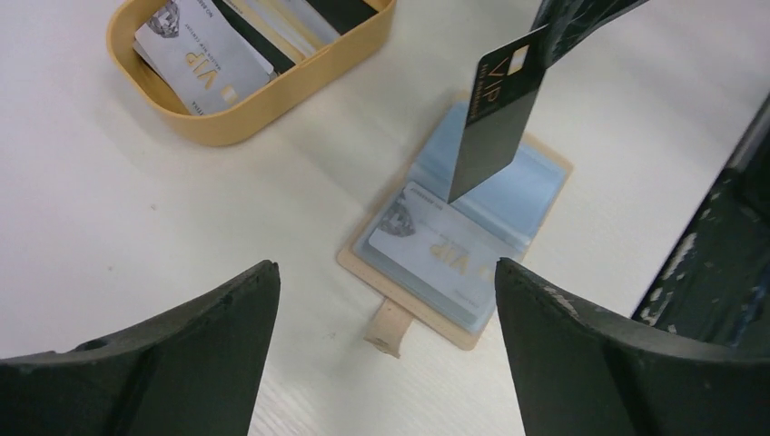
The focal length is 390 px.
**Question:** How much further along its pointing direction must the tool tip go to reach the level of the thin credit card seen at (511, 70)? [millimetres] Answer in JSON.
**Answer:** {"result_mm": 69}

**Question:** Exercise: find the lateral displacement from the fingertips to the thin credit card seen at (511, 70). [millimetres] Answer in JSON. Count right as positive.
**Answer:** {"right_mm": 52}

